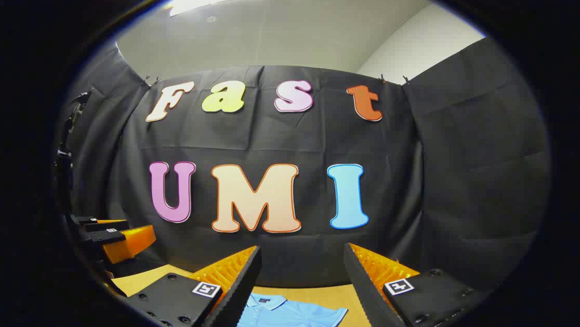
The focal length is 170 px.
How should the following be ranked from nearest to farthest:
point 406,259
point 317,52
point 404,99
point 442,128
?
1. point 406,259
2. point 442,128
3. point 404,99
4. point 317,52

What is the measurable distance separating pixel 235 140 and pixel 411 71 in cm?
187.0

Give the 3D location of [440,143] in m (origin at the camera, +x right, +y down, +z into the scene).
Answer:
(0.792, -0.135, 0.600)

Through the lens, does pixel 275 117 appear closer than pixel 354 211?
No

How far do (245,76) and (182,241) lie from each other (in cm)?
104.0

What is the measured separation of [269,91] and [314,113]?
0.946ft

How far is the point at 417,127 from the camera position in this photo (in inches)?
31.31

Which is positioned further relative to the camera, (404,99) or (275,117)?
(404,99)

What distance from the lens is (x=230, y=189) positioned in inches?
24.51

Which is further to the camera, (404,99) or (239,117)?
(404,99)

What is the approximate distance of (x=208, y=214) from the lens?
600 millimetres

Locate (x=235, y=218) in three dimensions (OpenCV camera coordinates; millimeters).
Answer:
(-215, 239, 588)

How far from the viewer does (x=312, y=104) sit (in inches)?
32.06

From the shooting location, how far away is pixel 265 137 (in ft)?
2.392

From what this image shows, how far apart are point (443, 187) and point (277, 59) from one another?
306.5cm

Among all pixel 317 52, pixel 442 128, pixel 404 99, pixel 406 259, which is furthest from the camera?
pixel 317 52

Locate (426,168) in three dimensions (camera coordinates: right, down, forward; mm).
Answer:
(726, 18, 667)

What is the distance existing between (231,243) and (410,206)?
82.8 centimetres

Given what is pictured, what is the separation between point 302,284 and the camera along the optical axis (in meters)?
0.522

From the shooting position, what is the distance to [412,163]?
70.3 cm

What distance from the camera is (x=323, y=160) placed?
0.693 m

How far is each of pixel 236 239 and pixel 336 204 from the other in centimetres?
43.0

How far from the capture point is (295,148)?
71.2 cm
